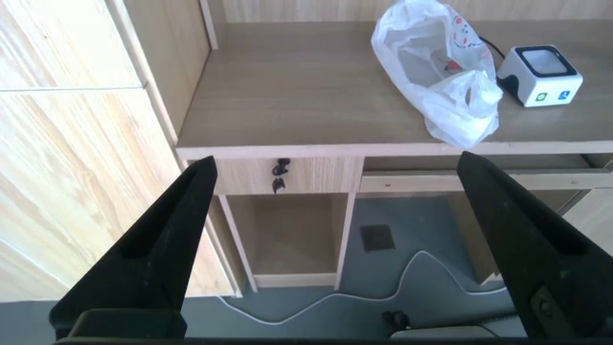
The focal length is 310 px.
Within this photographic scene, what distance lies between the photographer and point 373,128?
1.681ft

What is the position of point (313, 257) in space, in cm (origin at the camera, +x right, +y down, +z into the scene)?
(2.3, 23.4, 92.5)

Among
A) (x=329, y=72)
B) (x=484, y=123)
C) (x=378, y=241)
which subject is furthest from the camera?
(x=378, y=241)

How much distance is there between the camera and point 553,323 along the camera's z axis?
3.21 inches

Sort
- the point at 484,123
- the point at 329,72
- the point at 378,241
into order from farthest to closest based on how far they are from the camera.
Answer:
the point at 378,241 > the point at 329,72 > the point at 484,123

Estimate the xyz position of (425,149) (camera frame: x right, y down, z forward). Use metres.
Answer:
(0.187, -0.043, 0.496)

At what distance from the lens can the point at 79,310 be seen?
70 mm

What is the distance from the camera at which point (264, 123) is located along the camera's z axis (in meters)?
0.515

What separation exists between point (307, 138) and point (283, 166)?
0.199ft

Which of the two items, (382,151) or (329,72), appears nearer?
(382,151)

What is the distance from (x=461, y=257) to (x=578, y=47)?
2.163 ft

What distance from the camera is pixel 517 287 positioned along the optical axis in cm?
9.5

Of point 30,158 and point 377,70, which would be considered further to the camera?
point 377,70

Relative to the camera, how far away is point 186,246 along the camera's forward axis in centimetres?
10.2

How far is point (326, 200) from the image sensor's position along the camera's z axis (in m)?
1.046

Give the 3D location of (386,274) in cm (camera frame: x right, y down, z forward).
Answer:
(25.5, 31.0, 100.8)

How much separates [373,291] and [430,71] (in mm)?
672

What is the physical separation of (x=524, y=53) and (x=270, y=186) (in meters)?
0.505

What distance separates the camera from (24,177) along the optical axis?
0.507 meters

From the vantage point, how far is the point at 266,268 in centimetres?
90.1

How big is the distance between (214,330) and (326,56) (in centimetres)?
77.9

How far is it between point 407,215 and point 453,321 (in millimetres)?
359

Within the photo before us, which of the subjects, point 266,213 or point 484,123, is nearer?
point 484,123
